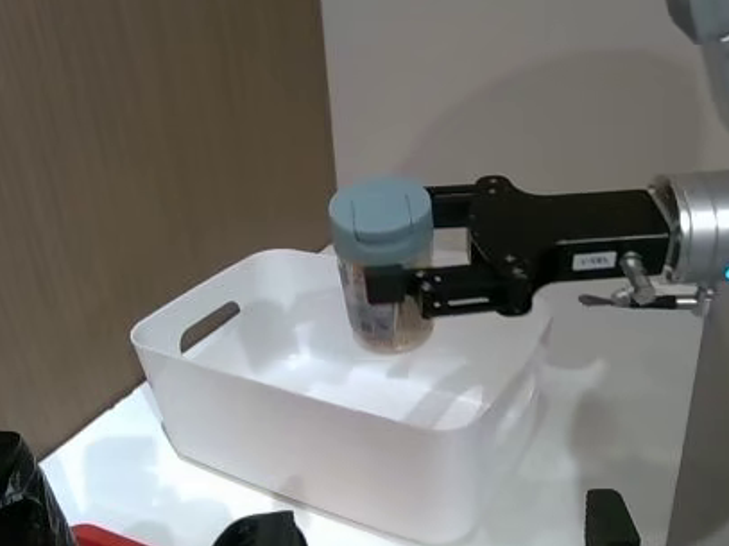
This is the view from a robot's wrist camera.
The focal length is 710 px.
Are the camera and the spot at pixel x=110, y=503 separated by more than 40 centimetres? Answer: yes
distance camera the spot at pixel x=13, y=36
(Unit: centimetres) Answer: Looks like 53.0 centimetres.
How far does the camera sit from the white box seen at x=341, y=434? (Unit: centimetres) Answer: Somewhere near 46.5 centimetres.
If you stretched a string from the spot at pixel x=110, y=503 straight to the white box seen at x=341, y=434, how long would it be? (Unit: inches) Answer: They're about 8.8 inches apart.
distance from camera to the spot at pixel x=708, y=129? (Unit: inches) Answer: Its depth is about 27.0 inches.
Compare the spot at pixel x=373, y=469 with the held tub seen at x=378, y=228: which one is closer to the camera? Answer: The held tub seen at x=378, y=228, by the look of it.
